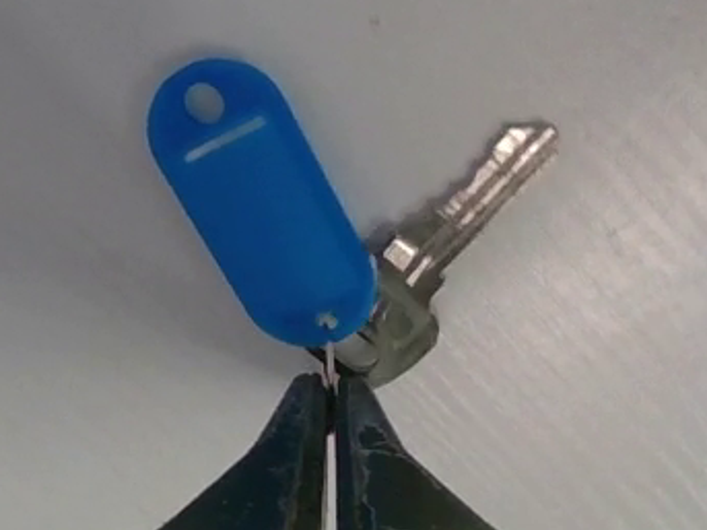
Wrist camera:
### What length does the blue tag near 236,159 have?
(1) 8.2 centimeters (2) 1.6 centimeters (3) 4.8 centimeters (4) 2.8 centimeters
3

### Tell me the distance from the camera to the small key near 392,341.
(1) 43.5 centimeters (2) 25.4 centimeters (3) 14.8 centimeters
3

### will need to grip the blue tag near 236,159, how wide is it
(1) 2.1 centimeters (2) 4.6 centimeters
1

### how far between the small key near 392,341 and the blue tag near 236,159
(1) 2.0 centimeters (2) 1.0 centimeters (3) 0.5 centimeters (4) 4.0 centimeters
4

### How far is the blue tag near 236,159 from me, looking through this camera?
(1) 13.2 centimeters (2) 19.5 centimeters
1

